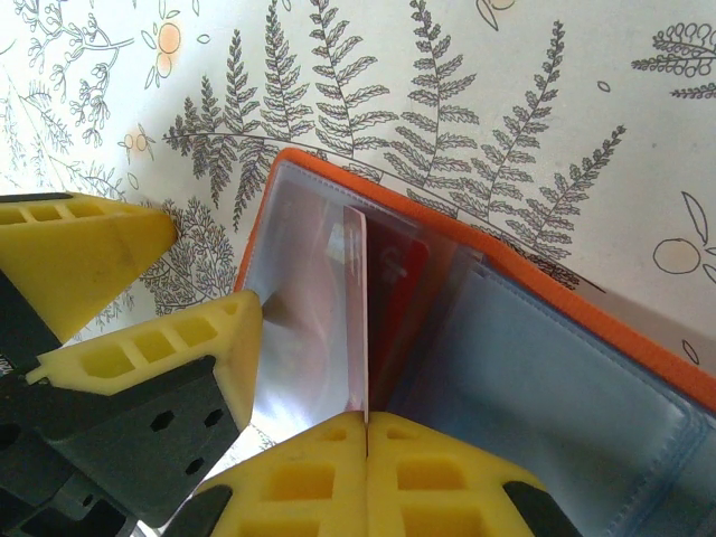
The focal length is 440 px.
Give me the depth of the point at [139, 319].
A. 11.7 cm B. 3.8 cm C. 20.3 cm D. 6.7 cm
C. 20.3 cm

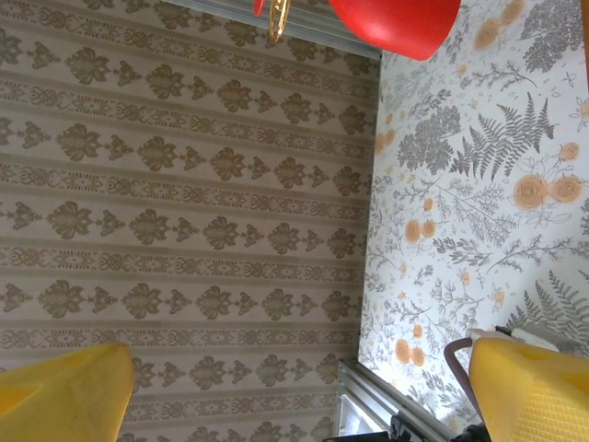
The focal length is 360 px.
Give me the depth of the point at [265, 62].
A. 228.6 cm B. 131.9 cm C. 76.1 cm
C. 76.1 cm

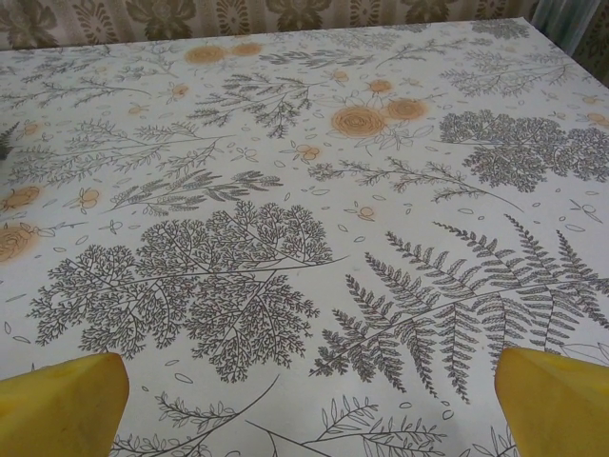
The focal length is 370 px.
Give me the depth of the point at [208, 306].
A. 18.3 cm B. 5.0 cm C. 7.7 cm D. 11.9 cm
A. 18.3 cm

